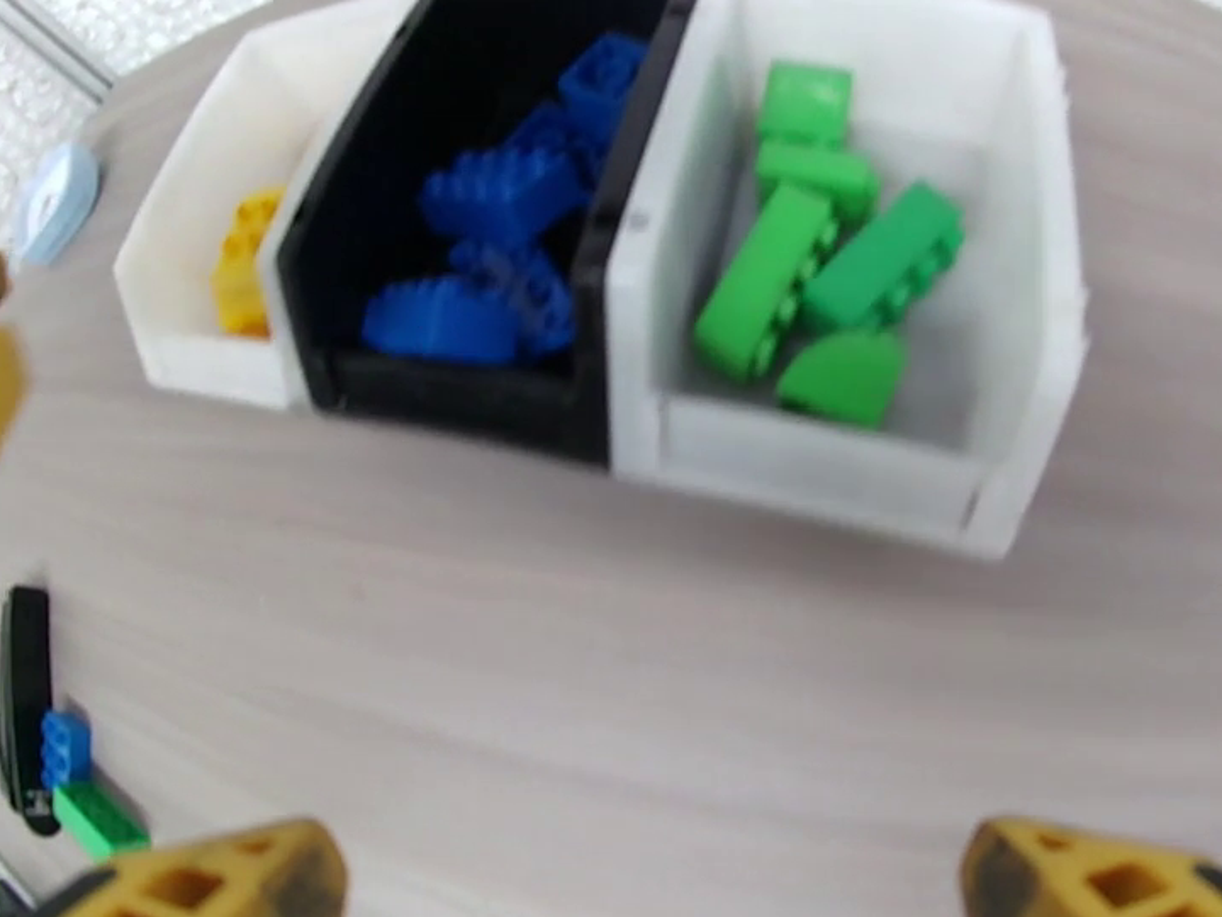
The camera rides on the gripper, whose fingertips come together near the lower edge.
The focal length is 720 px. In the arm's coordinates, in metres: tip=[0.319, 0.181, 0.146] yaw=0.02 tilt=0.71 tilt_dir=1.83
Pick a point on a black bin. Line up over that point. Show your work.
Black bin: at (465, 67)
Spot straight below the gripper: (757, 758)
Gap right in the picture ≈ -0.103 m
Gap up in the picture ≈ 0.268 m
Picture right, in the arm's axes = (cos(yaw), sin(yaw)) = (cos(0.02), sin(0.02)) = (1.000, 0.020)
Picture up, in the arm's axes = (-sin(yaw), cos(yaw)) = (-0.020, 1.000)
Move = gap right · picture right + gap up · picture up = -0.103 · (1.000, 0.020) + 0.268 · (-0.020, 1.000) = (-0.108, 0.266) m
New position = tip + move = (0.319, 0.181) + (-0.108, 0.266) = (0.211, 0.447) m
Distance to move = √((-0.108)² + 0.266²) = 0.287 m
Lined up before the move (within 0.02 m)? 0.287 ≥ 0.02, so no
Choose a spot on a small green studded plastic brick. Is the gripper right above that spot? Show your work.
Small green studded plastic brick: at (805, 106)
Spot straight below the gripper: (757, 758)
Gap right in the picture ≈ 0.031 m
Gap up in the picture ≈ 0.217 m
Picture right, in the arm's axes = (cos(yaw), sin(yaw)) = (cos(0.02), sin(0.02)) = (1.000, 0.020)
Picture up, in the arm's axes = (-sin(yaw), cos(yaw)) = (-0.020, 1.000)
Move = gap right · picture right + gap up · picture up = 0.031 · (1.000, 0.020) + 0.217 · (-0.020, 1.000) = (0.027, 0.218) m
New position = tip + move = (0.319, 0.181) + (0.027, 0.218) = (0.346, 0.399) m
Distance to move = √(0.027² + 0.218²) = 0.220 m
Lined up (within 0.02 m)? 0.220 ≥ 0.02, so no
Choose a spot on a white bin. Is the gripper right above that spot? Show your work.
White bin: at (961, 99)
Spot straight below the gripper: (757, 758)
Gap right in the picture ≈ 0.094 m
Gap up in the picture ≈ 0.229 m
Picture right, in the arm's axes = (cos(yaw), sin(yaw)) = (cos(0.02), sin(0.02)) = (1.000, 0.020)
Picture up, in the arm's axes = (-sin(yaw), cos(yaw)) = (-0.020, 1.000)
Move = gap right · picture right + gap up · picture up = 0.094 · (1.000, 0.020) + 0.229 · (-0.020, 1.000) = (0.089, 0.231) m
New position = tip + move = (0.319, 0.181) + (0.089, 0.231) = (0.408, 0.412) m
Distance to move = √(0.089² + 0.231²) = 0.248 m
Lined up (within 0.02 m)? 0.248 ≥ 0.02, so no
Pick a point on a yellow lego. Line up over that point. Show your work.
Yellow lego: at (240, 306)
Spot straight below the gripper: (757, 758)
Gap right in the picture ≈ -0.190 m
Gap up in the picture ≈ 0.164 m
Picture right, in the arm's axes = (cos(yaw), sin(yaw)) = (cos(0.02), sin(0.02)) = (1.000, 0.020)
Picture up, in the arm's axes = (-sin(yaw), cos(yaw)) = (-0.020, 1.000)
Move = gap right · picture right + gap up · picture up = -0.190 · (1.000, 0.020) + 0.164 · (-0.020, 1.000) = (-0.193, 0.160) m
New position = tip + move = (0.319, 0.181) + (-0.193, 0.160) = (0.126, 0.341) m
Distance to move = √((-0.193)² + 0.160²) = 0.251 m
Lined up before the move (within 0.02 m)? 0.251 ≥ 0.02, so no
